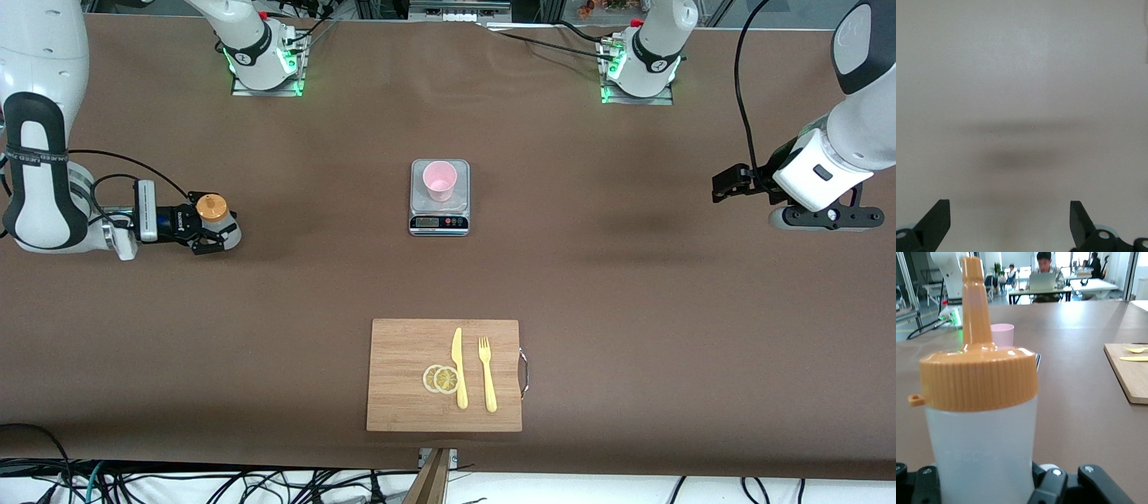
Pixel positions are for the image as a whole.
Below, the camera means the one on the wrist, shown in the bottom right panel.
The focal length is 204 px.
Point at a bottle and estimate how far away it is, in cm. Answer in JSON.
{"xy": [982, 425], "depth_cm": 7.6}
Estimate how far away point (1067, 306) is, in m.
1.43
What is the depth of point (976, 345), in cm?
8.9
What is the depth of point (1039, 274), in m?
2.51
